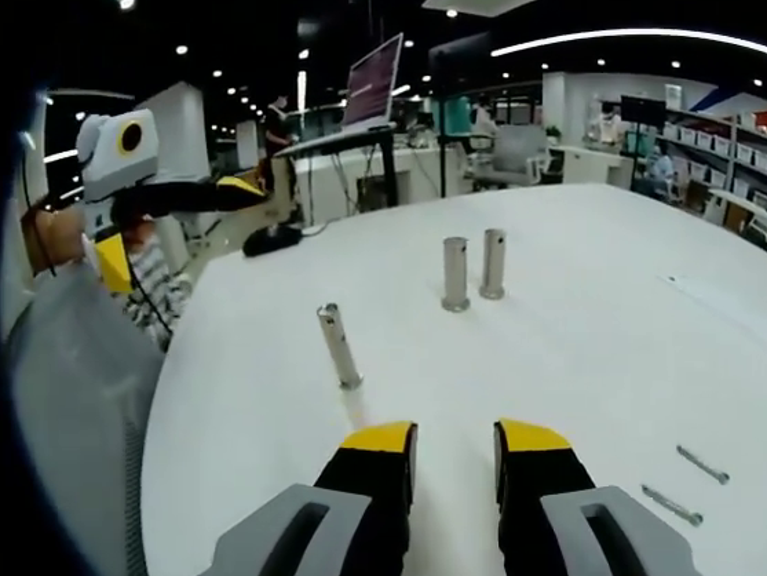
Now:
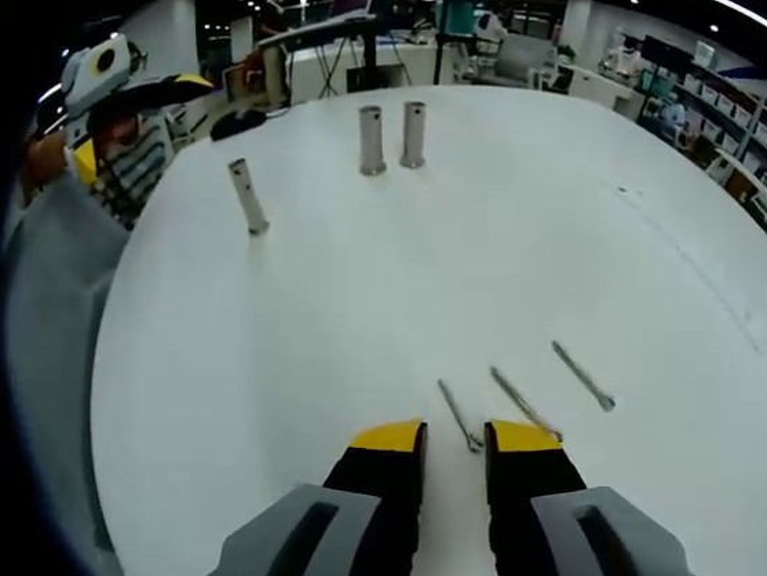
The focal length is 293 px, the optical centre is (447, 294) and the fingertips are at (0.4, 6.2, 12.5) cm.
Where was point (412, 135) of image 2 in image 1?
[493, 265]
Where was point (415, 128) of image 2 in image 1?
[496, 258]
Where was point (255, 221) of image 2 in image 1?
[348, 374]
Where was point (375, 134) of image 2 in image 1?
[461, 267]
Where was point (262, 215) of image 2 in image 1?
[354, 369]
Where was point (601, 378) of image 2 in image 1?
[706, 456]
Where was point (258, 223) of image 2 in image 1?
[350, 377]
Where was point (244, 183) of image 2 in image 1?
[338, 334]
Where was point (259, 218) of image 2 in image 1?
[352, 372]
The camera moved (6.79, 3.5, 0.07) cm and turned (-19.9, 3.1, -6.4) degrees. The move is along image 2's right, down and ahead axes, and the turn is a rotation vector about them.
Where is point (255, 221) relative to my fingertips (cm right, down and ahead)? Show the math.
In image 1: (348, 374)
Lens distortion: too large to triangulate
Depth ≈ 18.3 cm
Right of the camera ≈ -14.6 cm
Down from the camera ≈ -5.6 cm
From the fingertips = (right, down, depth) − fingertips = (-14.6, -5.6, 18.3) − (0.4, 6.2, 12.5) = (-15.0, -11.8, 5.8) cm
Between the fingers? no
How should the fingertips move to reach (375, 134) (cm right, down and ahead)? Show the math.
In image 1: (461, 267)
Lens distortion: too large to triangulate
Depth ≈ 22.2 cm
Right of the camera ≈ -6.3 cm
Down from the camera ≈ -13.9 cm
From the fingertips = (right, down, depth) − fingertips = (-6.3, -13.9, 22.2) − (0.4, 6.2, 12.5) = (-6.7, -20.1, 9.7) cm
Between the fingers? no
